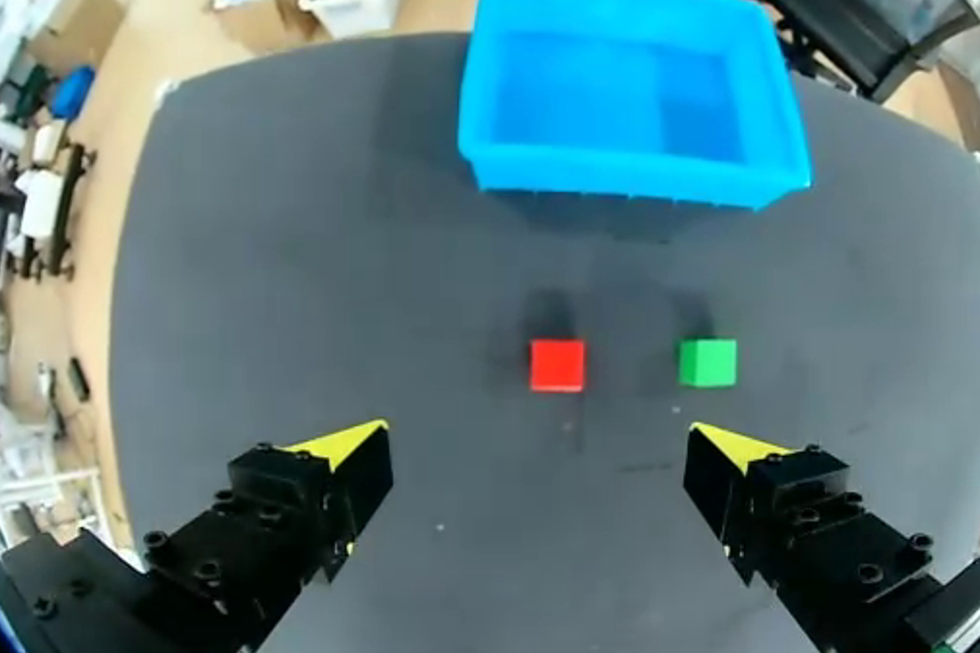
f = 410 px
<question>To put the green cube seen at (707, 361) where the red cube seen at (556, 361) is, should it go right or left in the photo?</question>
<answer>left</answer>
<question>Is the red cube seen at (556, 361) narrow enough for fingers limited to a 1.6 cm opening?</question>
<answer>No</answer>
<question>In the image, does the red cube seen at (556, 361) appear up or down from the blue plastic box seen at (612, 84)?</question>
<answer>down</answer>
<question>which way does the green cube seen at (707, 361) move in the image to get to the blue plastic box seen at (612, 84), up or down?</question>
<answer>up</answer>
